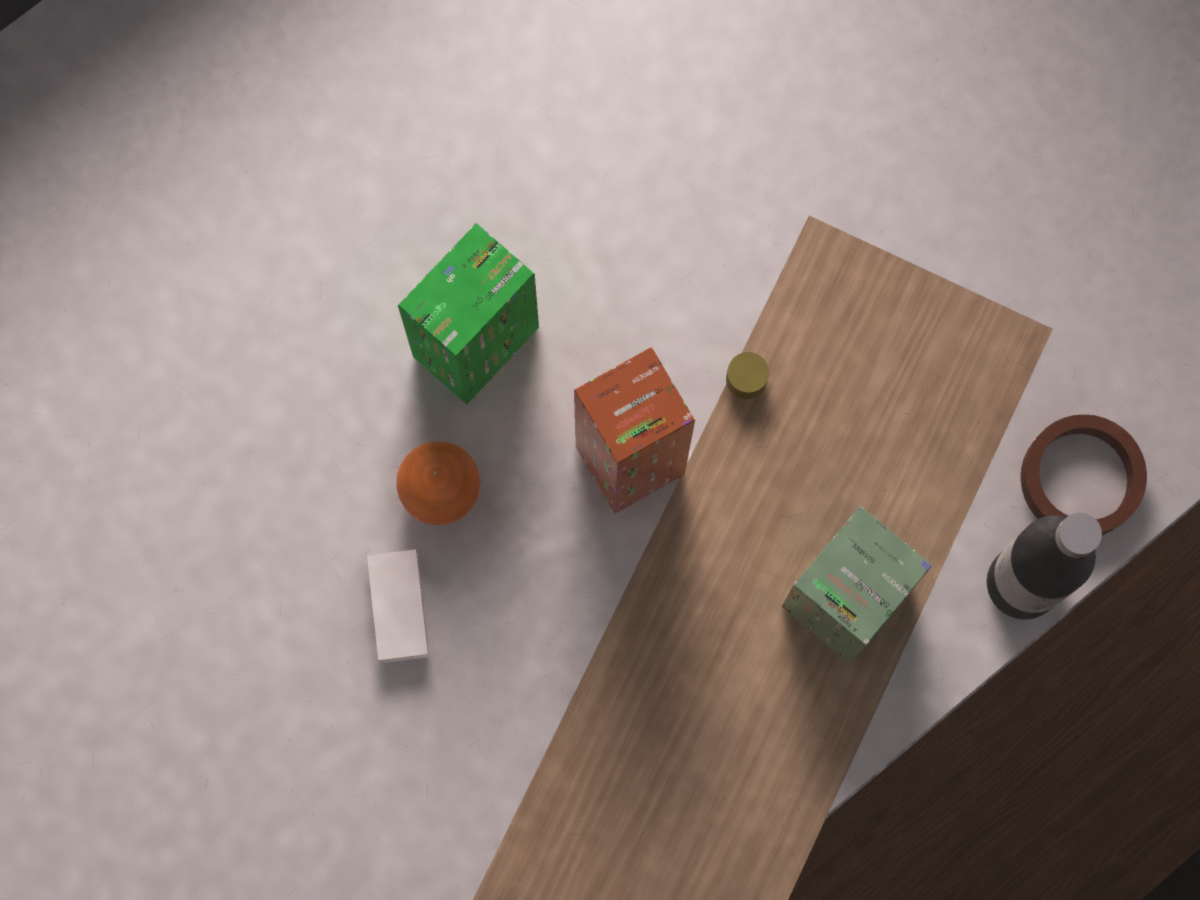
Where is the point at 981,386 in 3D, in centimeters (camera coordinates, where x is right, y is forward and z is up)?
(31.4, 196.6, 5.2)

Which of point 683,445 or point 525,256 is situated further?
point 525,256

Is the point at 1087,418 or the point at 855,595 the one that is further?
the point at 1087,418

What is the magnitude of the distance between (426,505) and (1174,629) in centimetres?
128.5

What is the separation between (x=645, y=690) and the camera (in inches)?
75.31

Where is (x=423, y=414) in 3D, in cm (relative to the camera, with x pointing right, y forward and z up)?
(-14.5, 196.0, 2.9)

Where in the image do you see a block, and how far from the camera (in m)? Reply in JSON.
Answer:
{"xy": [398, 606], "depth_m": 1.905}

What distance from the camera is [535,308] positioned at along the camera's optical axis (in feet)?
6.266

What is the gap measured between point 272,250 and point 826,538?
20.34 inches

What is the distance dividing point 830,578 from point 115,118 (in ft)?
2.365

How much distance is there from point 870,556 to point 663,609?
0.636 feet

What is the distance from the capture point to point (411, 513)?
1.905 m

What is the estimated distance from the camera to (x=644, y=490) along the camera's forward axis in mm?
1914

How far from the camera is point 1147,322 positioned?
1.978 meters

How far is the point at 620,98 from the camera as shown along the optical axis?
2017mm

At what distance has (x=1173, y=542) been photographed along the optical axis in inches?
113.45

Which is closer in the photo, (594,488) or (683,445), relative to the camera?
(683,445)

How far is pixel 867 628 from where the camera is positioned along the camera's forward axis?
180.8 centimetres

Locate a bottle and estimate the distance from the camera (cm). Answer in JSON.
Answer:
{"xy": [1044, 565], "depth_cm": 176.6}
